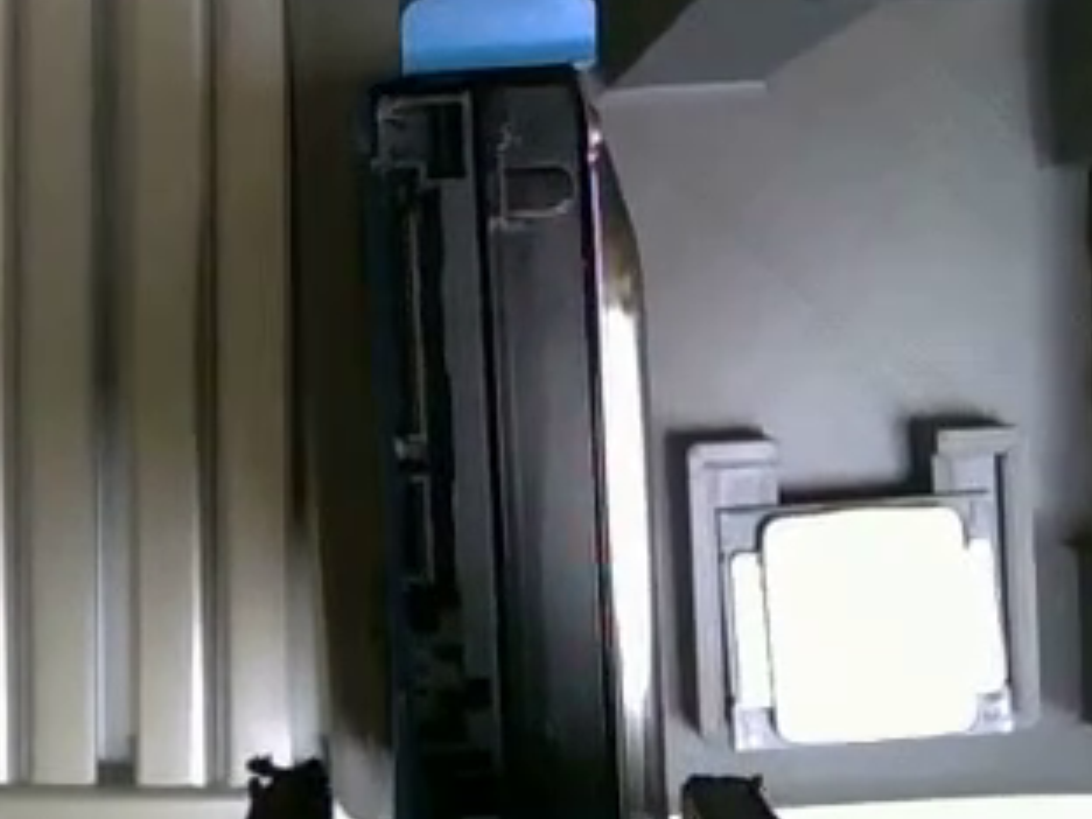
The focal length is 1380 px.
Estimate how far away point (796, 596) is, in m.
0.253
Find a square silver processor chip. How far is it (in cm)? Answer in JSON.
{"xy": [869, 631], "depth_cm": 25.3}
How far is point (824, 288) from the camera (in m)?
0.267
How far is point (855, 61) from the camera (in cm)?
26.7
